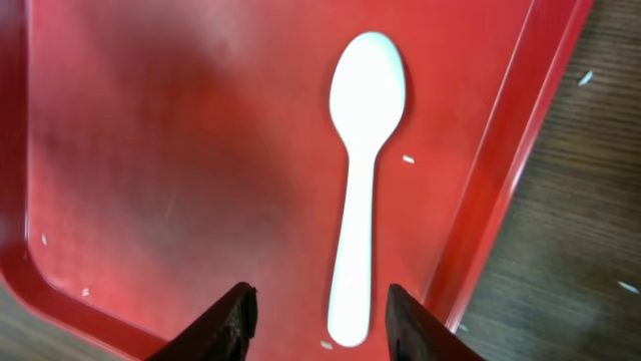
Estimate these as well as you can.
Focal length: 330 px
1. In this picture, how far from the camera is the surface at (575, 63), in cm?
13.3 cm
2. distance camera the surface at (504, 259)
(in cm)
15.4 cm
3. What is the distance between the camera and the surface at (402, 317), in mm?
77 mm
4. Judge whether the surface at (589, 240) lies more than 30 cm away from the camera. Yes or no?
no
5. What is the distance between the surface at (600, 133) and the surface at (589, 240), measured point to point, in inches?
1.9 in
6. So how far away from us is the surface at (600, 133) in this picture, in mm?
136 mm
